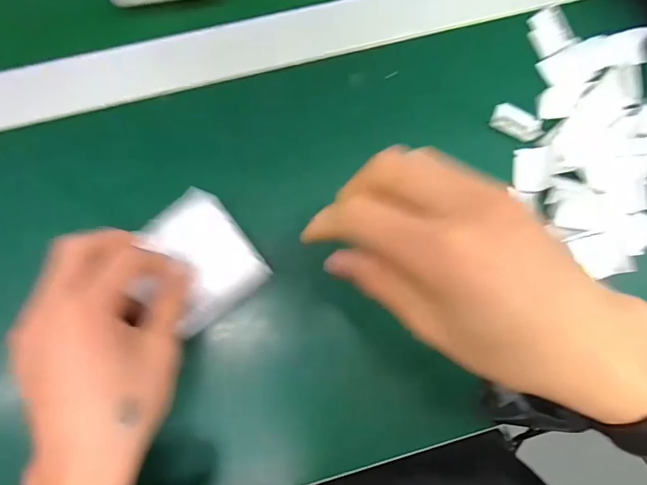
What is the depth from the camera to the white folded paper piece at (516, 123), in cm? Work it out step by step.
Edge pixels: (493, 111), (542, 135)
Real size parallel to the image plane ≈ 4.2 cm
Size in the image = √((542 − 493)² + (135 − 111)²) = 55 px
Focal length ≈ 410 px
Depth = focal length × real size / size in the image = 410 × 4.2 / 55 = 31.3 cm
